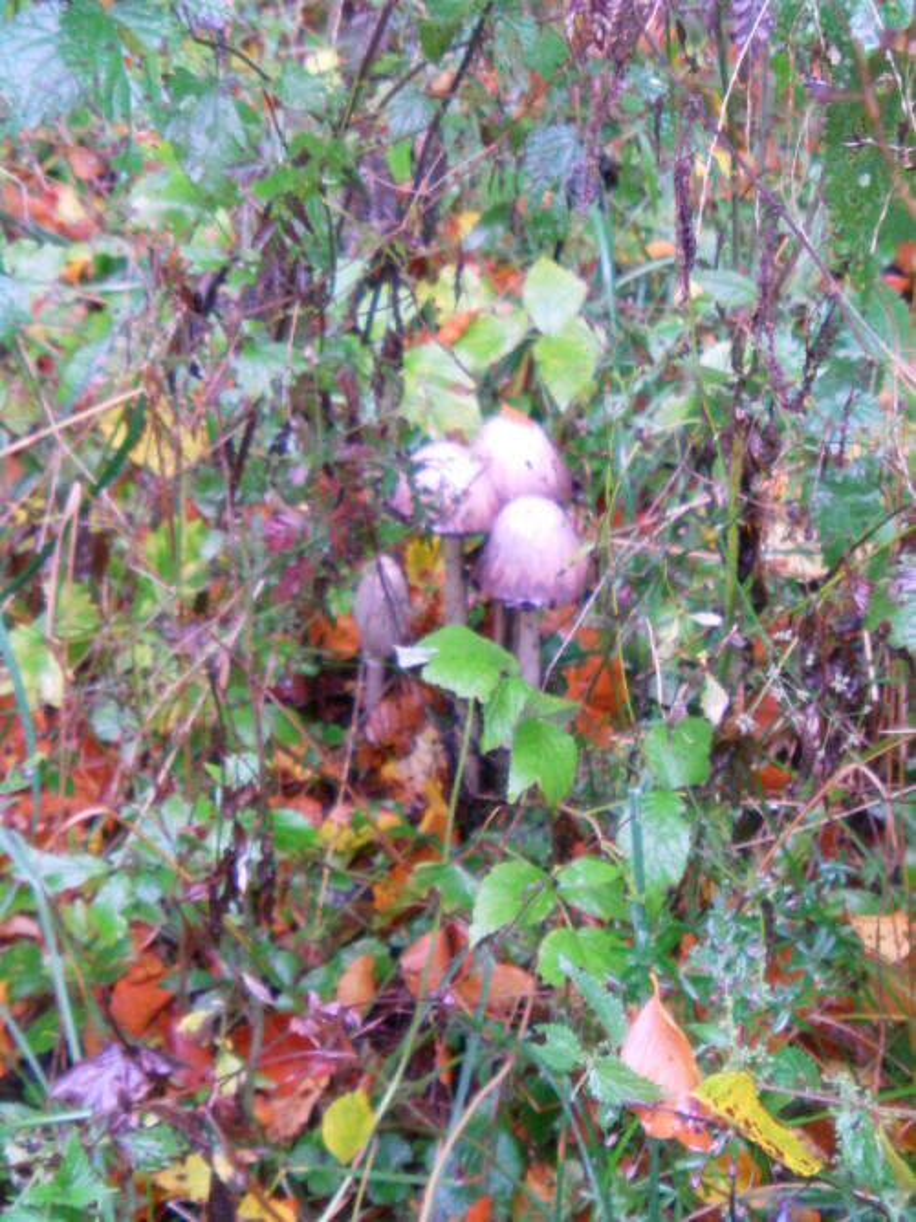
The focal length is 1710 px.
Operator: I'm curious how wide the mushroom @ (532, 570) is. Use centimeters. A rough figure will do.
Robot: 6 cm
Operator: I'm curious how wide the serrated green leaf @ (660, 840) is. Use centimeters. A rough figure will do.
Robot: 3 cm
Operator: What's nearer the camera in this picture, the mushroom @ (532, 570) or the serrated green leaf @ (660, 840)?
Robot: The serrated green leaf
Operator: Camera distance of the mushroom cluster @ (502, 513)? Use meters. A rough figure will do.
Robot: 0.88 m
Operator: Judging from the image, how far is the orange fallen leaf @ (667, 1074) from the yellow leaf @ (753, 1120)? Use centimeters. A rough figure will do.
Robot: 4 cm
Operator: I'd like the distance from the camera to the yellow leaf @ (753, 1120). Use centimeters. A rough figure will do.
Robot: 65 cm
